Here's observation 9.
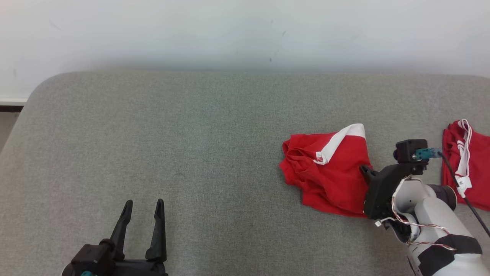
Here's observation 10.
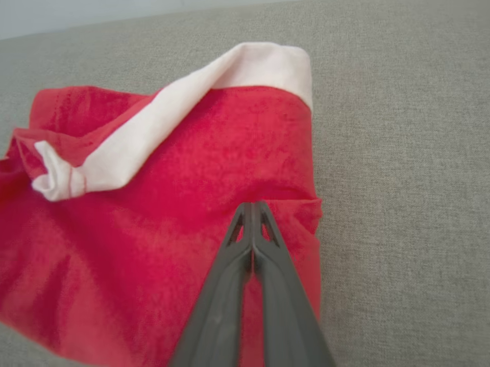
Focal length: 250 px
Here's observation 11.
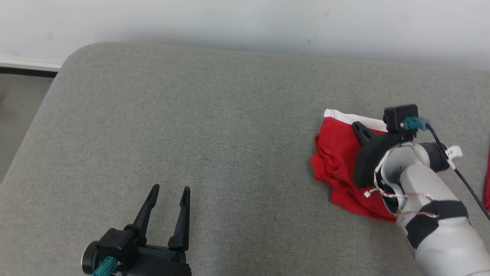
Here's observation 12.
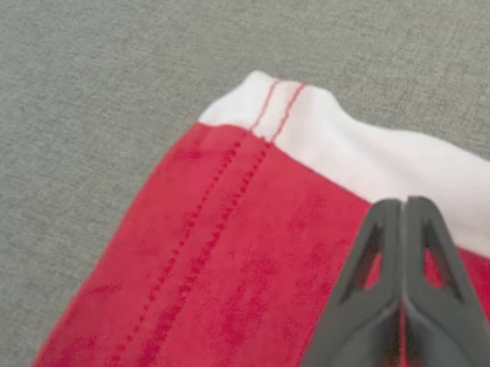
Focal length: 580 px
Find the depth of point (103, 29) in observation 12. 27.4 cm
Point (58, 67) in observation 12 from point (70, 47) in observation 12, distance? 1.3 cm
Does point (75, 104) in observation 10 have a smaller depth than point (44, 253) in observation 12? yep
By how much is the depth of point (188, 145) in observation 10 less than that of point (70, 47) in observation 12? 15.1 cm
